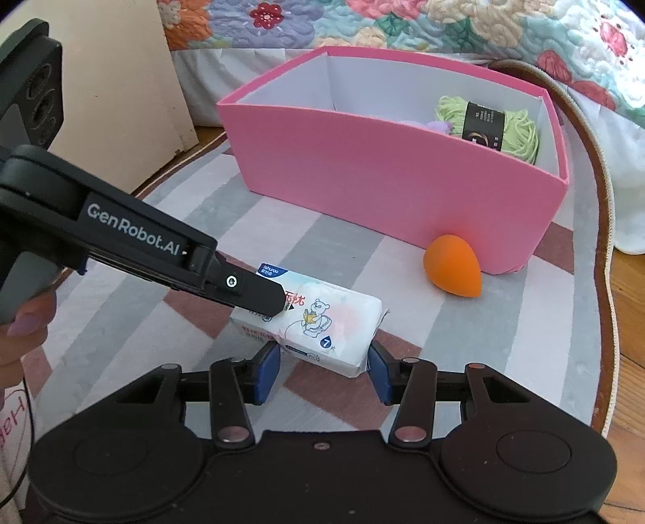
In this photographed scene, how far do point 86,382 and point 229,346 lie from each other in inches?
5.75

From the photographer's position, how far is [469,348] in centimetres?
19.1

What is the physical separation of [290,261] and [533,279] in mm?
216

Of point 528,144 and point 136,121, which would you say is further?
point 136,121

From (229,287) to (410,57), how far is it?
1.114 feet

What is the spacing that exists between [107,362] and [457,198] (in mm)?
304

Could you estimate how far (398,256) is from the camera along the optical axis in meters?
0.244

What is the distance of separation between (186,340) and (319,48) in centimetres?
36.8

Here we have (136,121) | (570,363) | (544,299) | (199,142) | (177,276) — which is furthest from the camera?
(199,142)

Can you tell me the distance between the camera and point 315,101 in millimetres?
350

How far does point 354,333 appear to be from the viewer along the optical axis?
13.6 centimetres

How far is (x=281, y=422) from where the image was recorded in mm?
174

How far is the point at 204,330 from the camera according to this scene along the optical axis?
8.57 inches

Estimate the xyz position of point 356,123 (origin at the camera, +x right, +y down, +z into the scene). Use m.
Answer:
(0.023, -0.103, 0.178)

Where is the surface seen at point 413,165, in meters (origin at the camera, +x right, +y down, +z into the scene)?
(0.060, -0.076, 0.184)

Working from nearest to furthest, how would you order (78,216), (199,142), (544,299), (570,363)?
1. (78,216)
2. (570,363)
3. (544,299)
4. (199,142)

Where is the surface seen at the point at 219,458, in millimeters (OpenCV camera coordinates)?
(-21, 36, 50)

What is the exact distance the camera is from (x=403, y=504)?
39mm

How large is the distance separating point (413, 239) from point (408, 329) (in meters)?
0.079

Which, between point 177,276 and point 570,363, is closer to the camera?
point 177,276

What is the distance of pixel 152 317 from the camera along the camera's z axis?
228mm

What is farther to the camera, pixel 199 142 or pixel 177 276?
pixel 199 142

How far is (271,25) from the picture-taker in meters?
0.309
